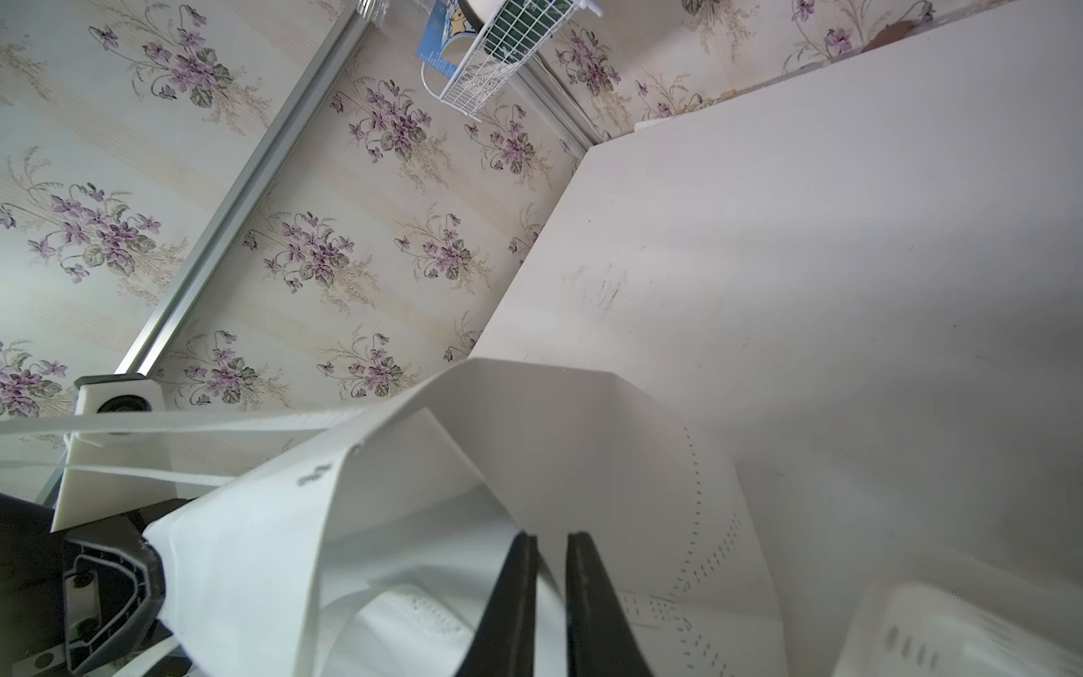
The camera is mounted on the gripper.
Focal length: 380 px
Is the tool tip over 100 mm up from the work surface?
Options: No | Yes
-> Yes
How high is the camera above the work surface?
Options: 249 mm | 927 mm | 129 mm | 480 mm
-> 249 mm
